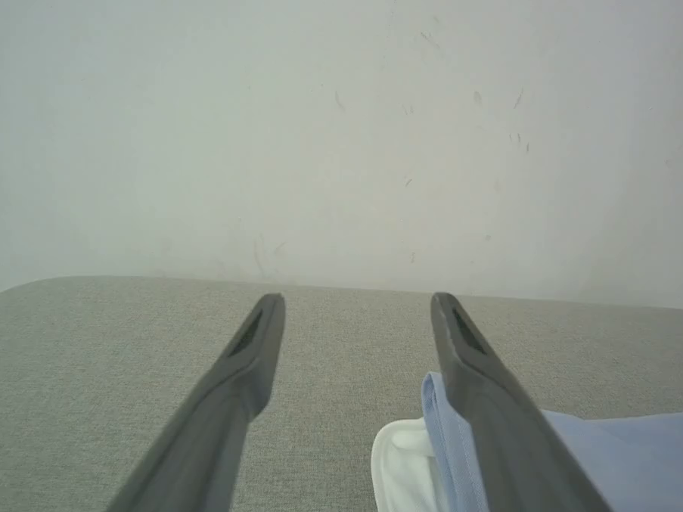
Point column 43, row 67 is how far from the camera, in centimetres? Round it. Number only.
50

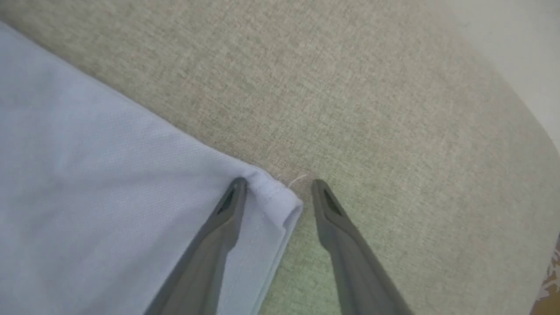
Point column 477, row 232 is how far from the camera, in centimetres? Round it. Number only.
13

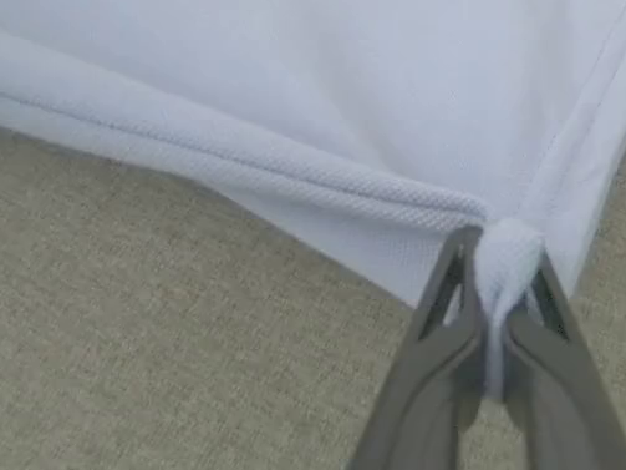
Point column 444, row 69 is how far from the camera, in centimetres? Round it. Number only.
22

